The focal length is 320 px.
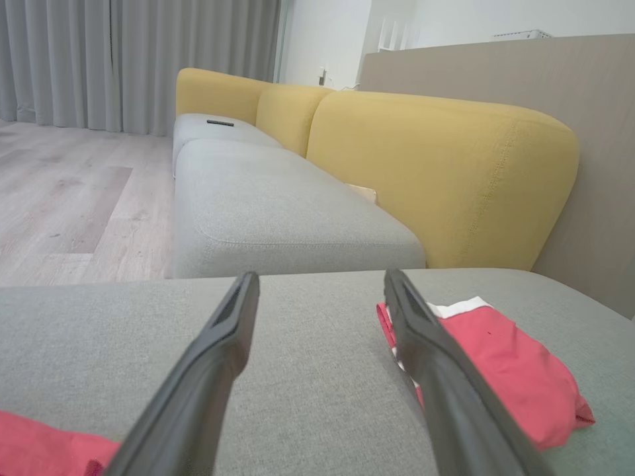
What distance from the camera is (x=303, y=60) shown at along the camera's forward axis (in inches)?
104.22

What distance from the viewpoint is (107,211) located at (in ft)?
4.655

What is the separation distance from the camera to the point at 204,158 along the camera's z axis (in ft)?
3.592

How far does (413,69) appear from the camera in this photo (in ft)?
4.664

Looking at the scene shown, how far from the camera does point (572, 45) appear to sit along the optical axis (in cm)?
82.5

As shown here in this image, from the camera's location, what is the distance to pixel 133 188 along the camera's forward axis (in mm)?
1754

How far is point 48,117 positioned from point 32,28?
71.8 cm

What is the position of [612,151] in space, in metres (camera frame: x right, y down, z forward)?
(0.692, -0.205, 0.735)

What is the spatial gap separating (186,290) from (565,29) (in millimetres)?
1449

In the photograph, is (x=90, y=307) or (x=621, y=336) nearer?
(x=90, y=307)

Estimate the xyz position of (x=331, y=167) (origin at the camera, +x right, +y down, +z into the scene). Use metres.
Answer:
(0.060, -0.301, 1.400)

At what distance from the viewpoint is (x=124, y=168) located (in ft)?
6.815

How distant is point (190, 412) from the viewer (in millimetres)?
59

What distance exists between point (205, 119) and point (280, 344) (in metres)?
2.054

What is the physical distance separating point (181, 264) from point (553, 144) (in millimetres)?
850

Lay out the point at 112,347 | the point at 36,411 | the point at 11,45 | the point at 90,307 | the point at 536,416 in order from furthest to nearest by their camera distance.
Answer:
1. the point at 11,45
2. the point at 90,307
3. the point at 112,347
4. the point at 536,416
5. the point at 36,411

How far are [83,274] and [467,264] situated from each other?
1100 mm

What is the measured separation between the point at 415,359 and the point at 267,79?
3.879 m

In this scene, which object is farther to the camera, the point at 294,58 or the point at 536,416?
the point at 294,58

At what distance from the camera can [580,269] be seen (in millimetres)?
790

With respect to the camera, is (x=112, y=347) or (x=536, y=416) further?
(x=112, y=347)

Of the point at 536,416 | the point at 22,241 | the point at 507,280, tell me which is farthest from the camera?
the point at 22,241

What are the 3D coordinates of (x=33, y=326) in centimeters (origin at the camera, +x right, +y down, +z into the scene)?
(-25.5, 7.9, 27.9)
